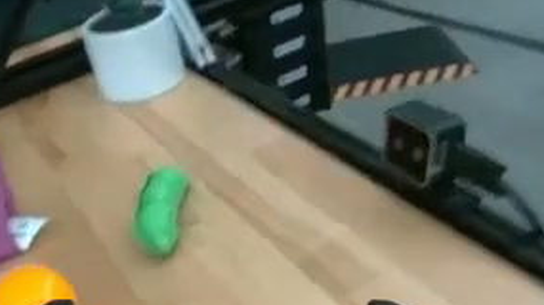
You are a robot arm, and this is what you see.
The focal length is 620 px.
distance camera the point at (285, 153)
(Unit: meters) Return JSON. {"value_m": 0.512}
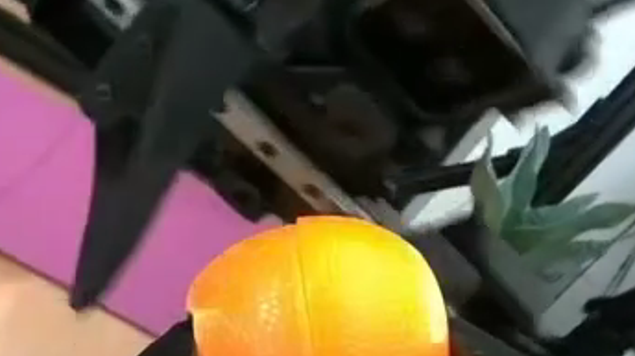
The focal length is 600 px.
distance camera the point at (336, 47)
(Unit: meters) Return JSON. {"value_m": 0.182}
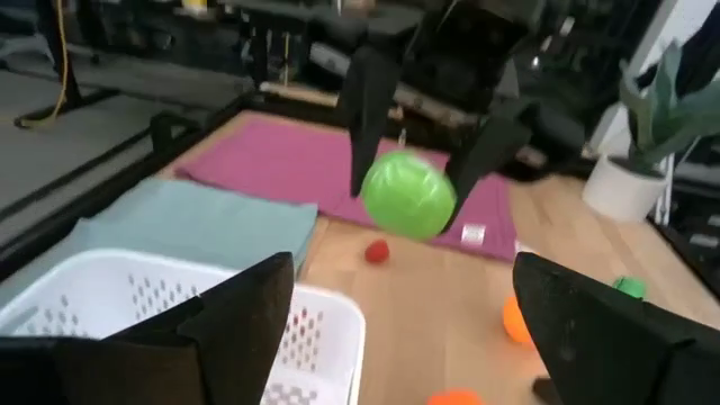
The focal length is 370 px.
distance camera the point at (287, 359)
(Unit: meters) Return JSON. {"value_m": 0.268}
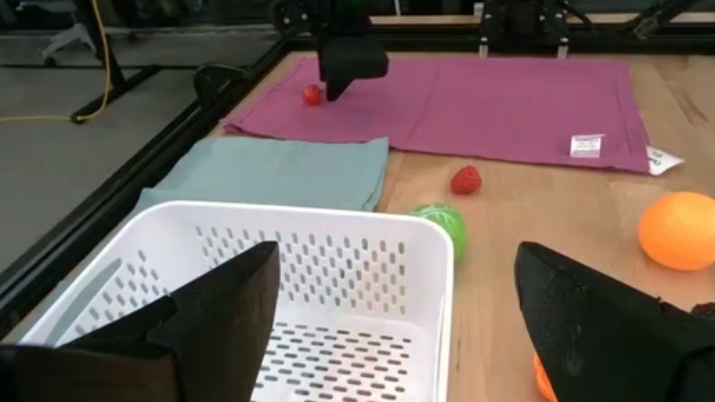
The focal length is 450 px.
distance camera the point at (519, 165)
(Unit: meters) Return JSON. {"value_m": 0.427}
